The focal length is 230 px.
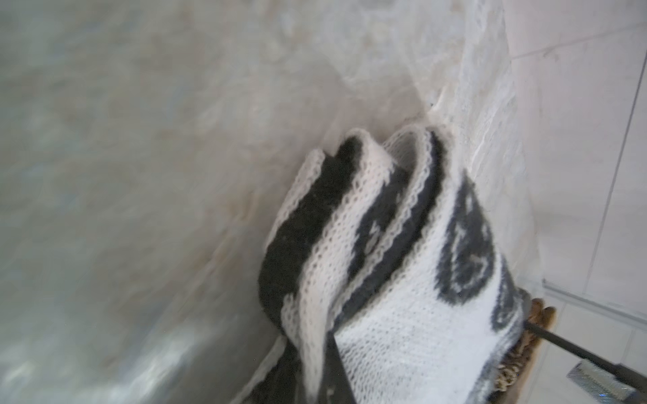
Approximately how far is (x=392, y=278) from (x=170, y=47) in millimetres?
100

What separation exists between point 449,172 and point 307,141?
0.192ft

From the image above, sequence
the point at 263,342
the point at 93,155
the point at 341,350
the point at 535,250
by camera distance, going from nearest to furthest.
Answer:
the point at 93,155 < the point at 341,350 < the point at 263,342 < the point at 535,250

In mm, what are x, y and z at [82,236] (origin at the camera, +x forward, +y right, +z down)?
(62, -65, 8)

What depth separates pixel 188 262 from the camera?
0.079 m

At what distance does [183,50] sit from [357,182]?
2.55 inches

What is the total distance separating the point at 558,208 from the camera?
350 millimetres

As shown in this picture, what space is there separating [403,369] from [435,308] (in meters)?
0.029

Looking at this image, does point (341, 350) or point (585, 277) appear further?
point (585, 277)

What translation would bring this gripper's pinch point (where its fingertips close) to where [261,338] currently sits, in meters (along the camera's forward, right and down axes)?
(0.008, -0.026, 0.006)

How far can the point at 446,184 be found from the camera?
0.294ft

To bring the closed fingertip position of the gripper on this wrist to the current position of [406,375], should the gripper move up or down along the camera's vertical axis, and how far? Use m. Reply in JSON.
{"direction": "down", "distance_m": 0.023}

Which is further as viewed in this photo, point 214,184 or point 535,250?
point 535,250

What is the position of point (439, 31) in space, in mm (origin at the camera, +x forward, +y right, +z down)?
(131, 71, -95)

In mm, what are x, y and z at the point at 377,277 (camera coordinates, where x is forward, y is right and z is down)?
(85, 22, 25)

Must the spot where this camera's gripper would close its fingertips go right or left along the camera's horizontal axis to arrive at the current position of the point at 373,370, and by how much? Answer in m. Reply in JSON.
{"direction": "right", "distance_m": 0.022}

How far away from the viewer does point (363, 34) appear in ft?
0.328

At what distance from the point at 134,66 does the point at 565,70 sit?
0.331m

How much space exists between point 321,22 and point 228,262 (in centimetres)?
9.4

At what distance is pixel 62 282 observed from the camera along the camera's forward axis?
6.1 cm

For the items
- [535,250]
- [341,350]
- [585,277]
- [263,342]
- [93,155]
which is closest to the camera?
[93,155]

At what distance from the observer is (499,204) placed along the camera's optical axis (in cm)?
26.0

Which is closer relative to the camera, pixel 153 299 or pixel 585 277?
pixel 153 299

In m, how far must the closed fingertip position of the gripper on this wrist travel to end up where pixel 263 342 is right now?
0.028

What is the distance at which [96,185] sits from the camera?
0.202ft

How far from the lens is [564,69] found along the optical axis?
211 millimetres

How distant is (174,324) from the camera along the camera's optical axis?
0.265 ft
